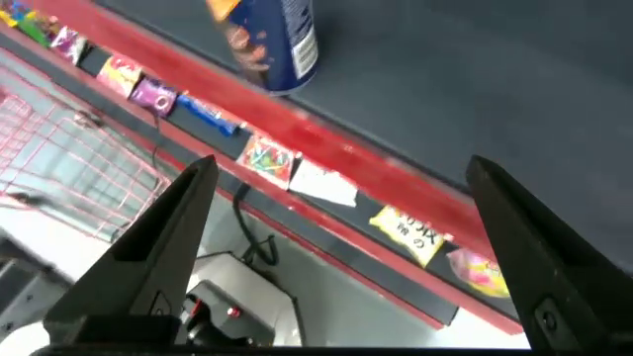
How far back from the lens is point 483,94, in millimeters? About 249 mm from the camera.
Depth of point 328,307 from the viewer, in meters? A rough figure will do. 1.07 m or so.
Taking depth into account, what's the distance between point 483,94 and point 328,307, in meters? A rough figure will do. Close to 0.96 m.
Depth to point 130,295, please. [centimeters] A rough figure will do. Estimated at 7 cm.
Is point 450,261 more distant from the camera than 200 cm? no
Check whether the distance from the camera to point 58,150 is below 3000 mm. yes
